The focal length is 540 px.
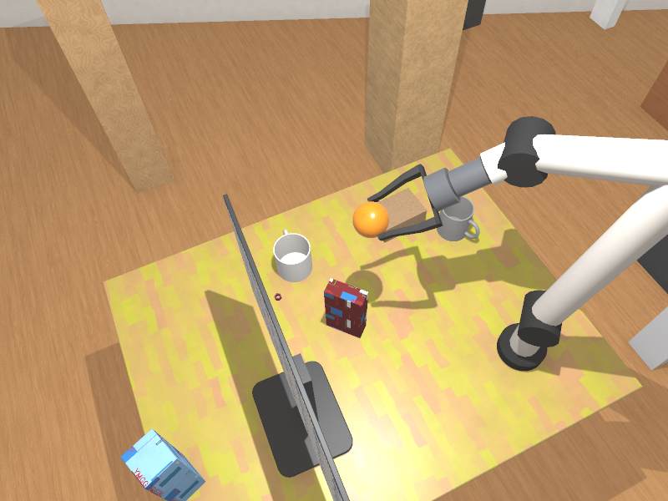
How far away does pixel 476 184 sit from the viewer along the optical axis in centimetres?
94.5

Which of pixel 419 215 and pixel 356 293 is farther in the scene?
pixel 419 215

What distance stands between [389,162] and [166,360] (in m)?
1.547

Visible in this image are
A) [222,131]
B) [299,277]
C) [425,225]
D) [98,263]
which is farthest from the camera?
[222,131]

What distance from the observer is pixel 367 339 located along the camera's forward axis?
129.0 centimetres

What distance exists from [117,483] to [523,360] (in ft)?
4.870

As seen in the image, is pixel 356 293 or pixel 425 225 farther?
pixel 356 293

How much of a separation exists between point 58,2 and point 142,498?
1.702m

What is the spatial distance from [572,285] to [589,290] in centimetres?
3.0

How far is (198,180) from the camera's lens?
2633mm

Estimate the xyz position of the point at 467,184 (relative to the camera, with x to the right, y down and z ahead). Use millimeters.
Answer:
(234, -115, 948)

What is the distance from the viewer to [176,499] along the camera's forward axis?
3.477ft

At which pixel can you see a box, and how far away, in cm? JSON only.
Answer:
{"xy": [162, 468], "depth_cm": 92.6}

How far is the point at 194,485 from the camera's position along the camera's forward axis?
1.090 meters

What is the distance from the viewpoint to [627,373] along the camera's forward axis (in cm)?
123.1

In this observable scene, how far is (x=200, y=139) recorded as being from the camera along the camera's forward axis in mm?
2781

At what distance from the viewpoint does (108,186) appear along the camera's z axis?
262.6 centimetres

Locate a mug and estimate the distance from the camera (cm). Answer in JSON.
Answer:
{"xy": [293, 253], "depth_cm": 142.1}

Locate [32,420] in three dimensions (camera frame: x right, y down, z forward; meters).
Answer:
(-1.133, 0.638, 2.021)
